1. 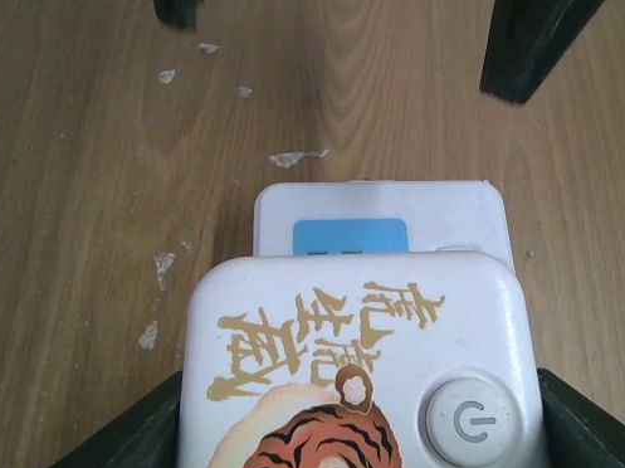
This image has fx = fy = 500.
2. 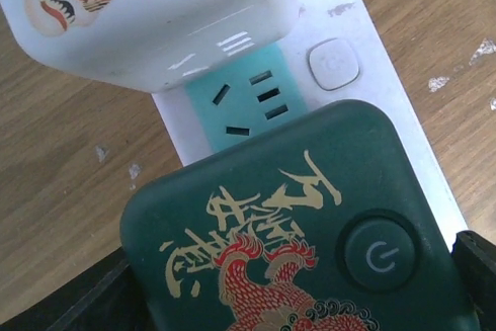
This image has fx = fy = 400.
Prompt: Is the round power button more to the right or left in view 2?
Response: right

